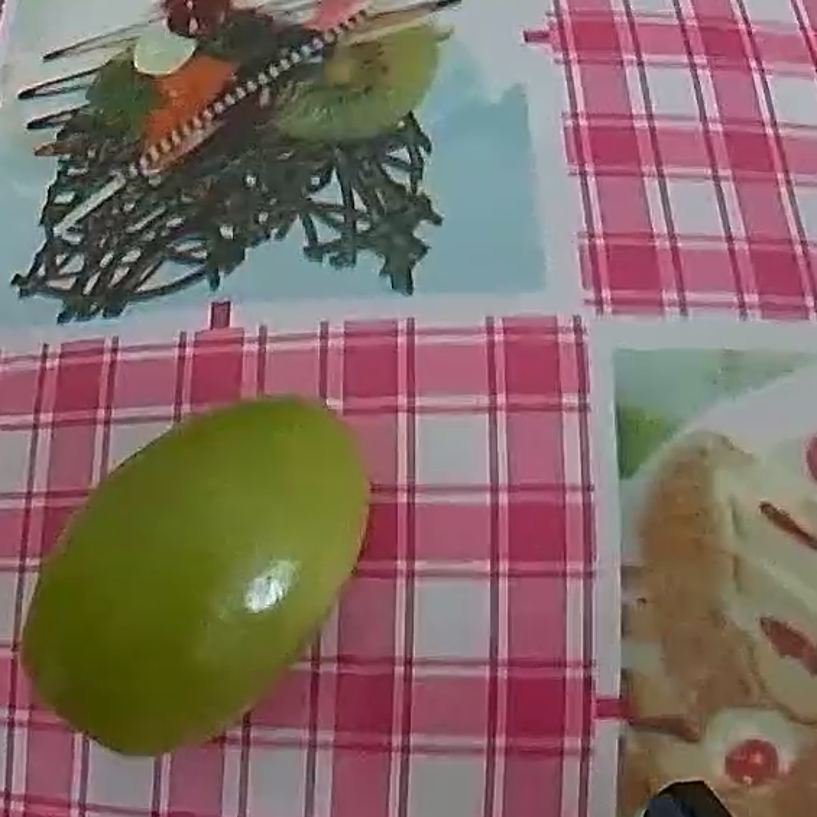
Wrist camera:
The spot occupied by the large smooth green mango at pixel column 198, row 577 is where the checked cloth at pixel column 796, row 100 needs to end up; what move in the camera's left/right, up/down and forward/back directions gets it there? 4.2 inches to the left / 3.5 inches down / 0.9 inches back
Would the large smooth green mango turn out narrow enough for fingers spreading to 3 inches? yes
